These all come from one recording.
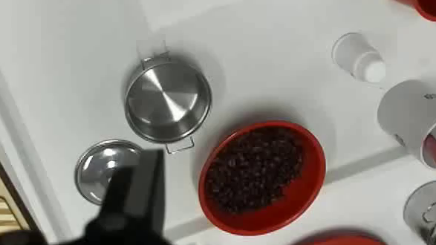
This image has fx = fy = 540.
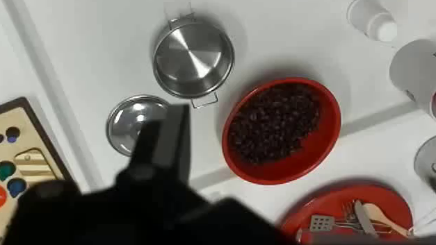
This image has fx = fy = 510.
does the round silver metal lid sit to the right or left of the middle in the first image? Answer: left
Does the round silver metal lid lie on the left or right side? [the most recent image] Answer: left
